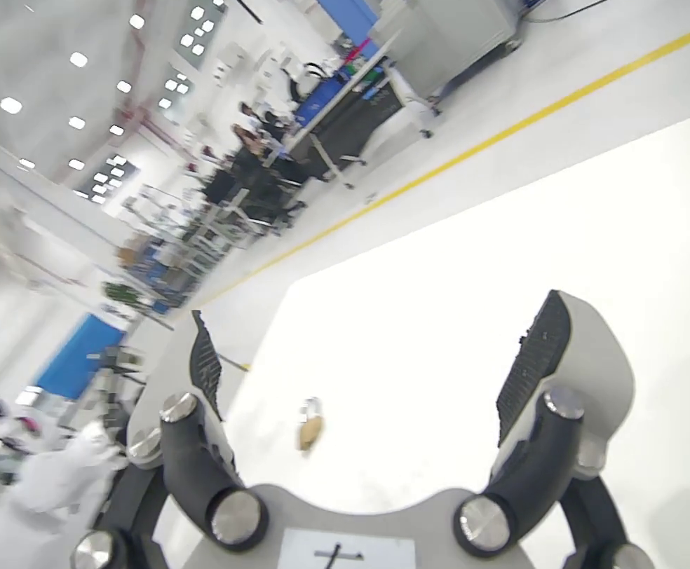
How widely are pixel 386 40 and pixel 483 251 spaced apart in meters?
3.37

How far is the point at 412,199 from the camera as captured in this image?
2383 mm

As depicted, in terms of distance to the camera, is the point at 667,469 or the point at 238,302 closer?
the point at 667,469

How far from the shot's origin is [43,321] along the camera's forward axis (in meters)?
4.88

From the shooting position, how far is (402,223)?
7.462 feet

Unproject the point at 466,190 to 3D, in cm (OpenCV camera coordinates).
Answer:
(71.9, -54.3, 194.8)

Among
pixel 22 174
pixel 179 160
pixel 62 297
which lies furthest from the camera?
pixel 179 160

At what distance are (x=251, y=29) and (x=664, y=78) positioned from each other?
17.116 feet

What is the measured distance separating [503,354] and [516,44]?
10.730ft

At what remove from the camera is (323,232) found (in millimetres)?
3366

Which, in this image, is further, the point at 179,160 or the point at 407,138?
the point at 179,160

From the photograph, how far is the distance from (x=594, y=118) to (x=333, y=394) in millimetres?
1831

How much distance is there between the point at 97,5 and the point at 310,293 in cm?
495.3

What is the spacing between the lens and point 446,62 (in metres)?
2.97

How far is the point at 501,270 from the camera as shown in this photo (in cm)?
35.9

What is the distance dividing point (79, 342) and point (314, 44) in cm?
497.5

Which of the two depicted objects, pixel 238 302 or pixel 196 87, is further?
pixel 196 87

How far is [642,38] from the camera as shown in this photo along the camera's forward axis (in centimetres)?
155.0

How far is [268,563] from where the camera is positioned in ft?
0.17

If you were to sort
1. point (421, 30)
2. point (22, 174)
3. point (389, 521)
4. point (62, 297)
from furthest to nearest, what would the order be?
point (62, 297)
point (22, 174)
point (421, 30)
point (389, 521)

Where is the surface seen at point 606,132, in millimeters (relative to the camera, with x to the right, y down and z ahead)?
(1143, -662, 1416)

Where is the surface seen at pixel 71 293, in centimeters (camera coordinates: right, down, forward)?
(-431.8, 14.9, 517.5)

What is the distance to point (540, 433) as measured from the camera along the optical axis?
68 mm
